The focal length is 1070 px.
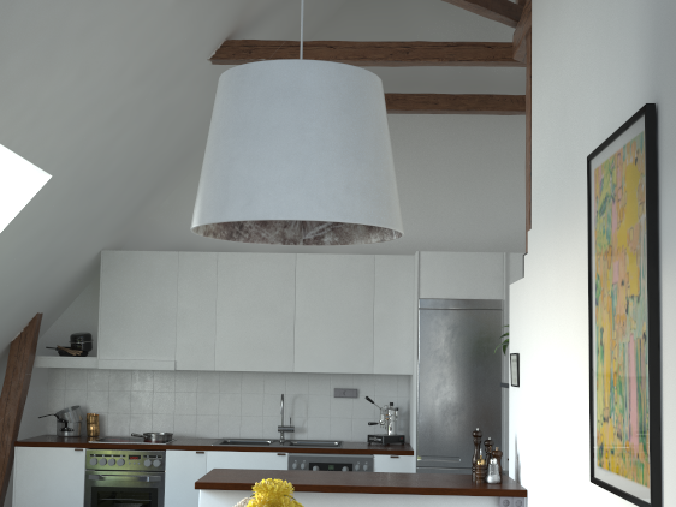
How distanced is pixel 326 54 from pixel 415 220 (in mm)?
2073

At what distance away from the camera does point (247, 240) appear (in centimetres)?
378

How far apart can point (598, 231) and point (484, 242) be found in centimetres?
484

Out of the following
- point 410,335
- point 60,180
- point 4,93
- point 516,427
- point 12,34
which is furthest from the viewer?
point 410,335

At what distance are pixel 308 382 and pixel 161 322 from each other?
4.19 ft

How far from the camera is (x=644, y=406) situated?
313 cm

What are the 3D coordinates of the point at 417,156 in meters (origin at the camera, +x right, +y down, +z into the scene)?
(0.65, -0.78, 8.66)

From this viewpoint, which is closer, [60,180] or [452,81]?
[60,180]

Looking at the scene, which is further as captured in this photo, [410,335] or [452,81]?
[452,81]

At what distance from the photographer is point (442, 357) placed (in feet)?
25.3

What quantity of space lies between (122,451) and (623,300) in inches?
203

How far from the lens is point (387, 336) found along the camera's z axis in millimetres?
8053

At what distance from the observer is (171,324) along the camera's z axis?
26.6 ft

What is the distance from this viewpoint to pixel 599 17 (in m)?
3.94

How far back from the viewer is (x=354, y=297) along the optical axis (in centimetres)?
809

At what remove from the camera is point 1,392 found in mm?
7905

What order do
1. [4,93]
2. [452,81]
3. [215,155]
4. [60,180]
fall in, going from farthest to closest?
[452,81], [60,180], [4,93], [215,155]

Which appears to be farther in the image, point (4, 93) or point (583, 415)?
point (4, 93)

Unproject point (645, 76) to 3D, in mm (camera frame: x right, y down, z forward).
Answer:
(940, -542, 3291)

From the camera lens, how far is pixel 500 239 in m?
8.58

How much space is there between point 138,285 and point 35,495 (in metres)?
1.72

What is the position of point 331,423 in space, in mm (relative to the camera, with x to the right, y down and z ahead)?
(-53, 1352, 8447)

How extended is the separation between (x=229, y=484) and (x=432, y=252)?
2.98 metres
